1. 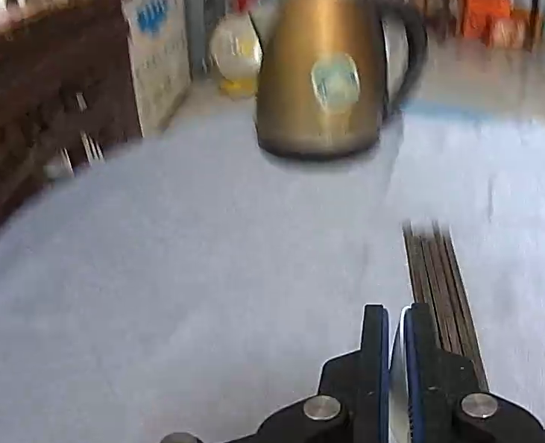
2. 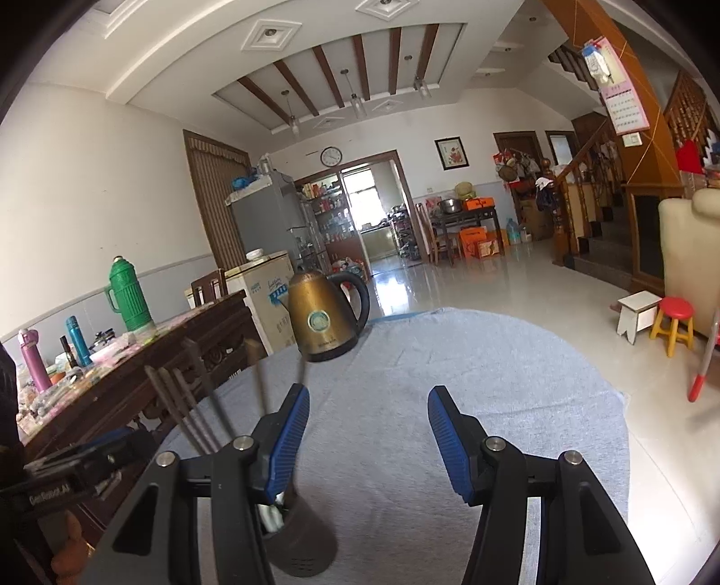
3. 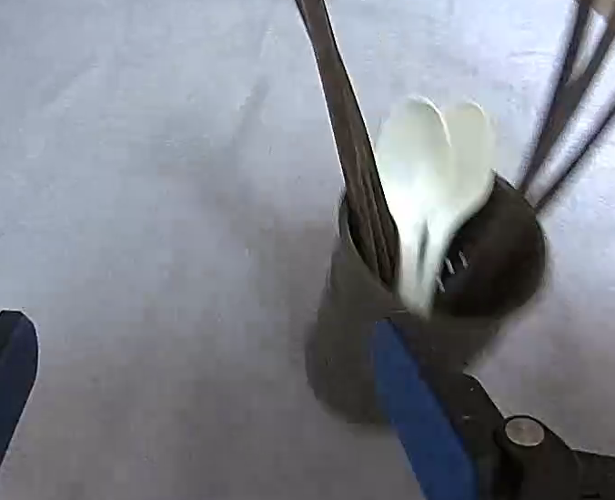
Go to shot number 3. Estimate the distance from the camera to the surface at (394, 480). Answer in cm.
That's 23.3 cm.
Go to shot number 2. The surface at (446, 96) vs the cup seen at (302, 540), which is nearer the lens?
It looks like the cup seen at (302, 540) is nearer.
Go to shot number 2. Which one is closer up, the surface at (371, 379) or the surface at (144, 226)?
The nearer one is the surface at (371, 379).
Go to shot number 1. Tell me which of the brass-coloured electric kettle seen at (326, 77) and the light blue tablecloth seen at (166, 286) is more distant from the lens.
It would be the brass-coloured electric kettle.
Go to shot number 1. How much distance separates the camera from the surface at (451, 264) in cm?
The surface at (451, 264) sits about 35.7 cm away.
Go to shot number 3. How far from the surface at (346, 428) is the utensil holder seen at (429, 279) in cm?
Roughly 8.1 cm.
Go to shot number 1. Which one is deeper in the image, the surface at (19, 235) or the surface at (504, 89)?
The surface at (504, 89).
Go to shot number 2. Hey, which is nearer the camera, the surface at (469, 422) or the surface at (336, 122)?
Should be the surface at (469, 422).
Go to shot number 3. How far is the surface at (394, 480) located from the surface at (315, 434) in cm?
Around 4.2 cm.
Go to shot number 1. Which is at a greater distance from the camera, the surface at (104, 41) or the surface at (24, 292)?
the surface at (104, 41)
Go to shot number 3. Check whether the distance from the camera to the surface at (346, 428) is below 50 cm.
Yes
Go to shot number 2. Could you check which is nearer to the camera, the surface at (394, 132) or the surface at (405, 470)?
That would be the surface at (405, 470).
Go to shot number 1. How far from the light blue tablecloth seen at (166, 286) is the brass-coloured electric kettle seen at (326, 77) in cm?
Somewhere around 26.8 cm.
